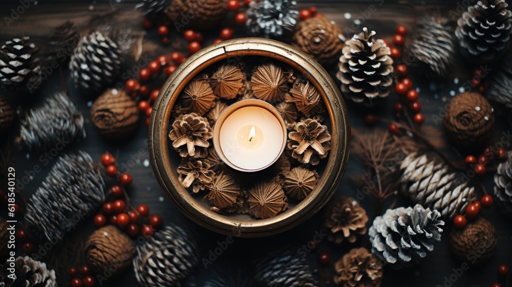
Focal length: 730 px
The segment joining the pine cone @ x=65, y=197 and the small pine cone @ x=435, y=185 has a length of 0.322 m.
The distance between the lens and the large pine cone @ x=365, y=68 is 0.628 m.
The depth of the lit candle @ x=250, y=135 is 0.594 m.
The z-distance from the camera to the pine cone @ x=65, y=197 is 0.639 m.
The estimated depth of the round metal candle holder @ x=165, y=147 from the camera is 0.593 m.
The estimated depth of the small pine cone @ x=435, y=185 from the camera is 0.633 m.
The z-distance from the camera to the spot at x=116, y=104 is 0.643 m.
